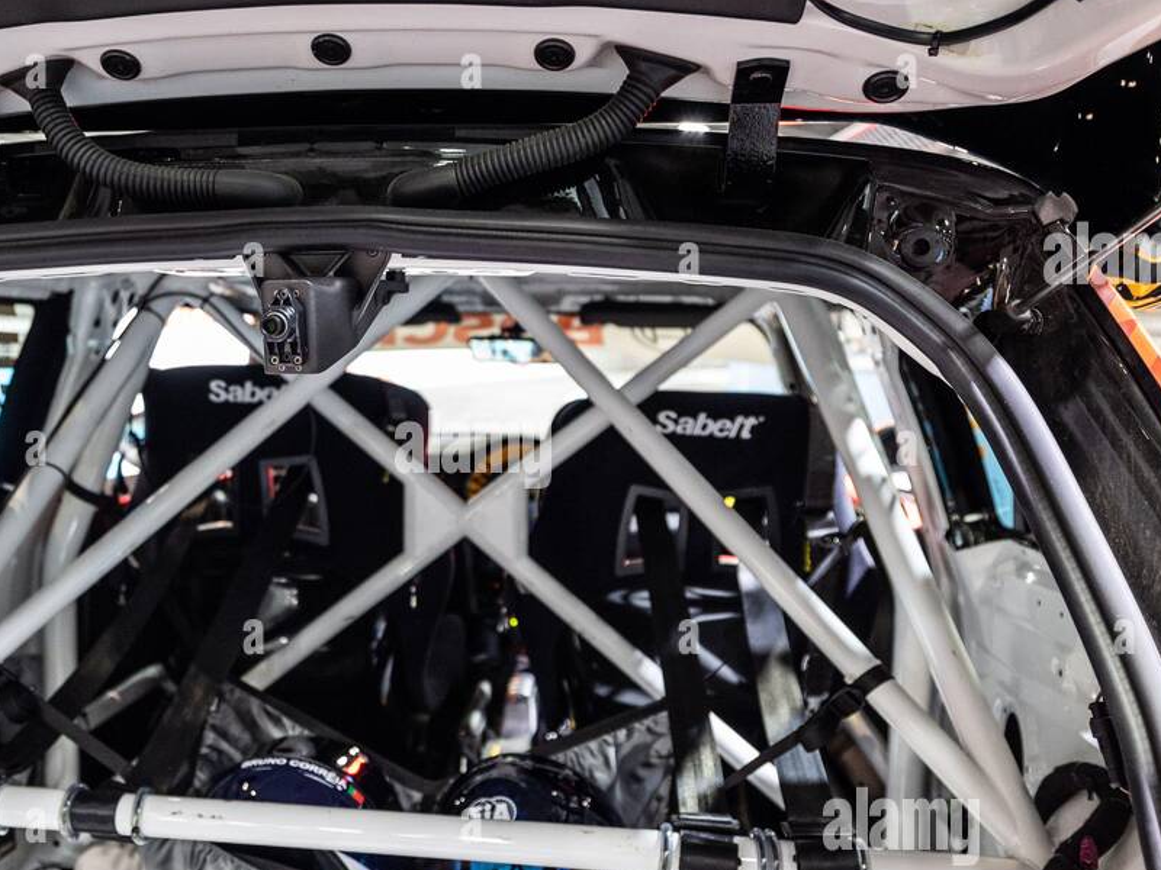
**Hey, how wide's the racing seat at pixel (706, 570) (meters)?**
about 0.508 m

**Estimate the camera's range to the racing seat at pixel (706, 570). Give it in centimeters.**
about 201.7 cm

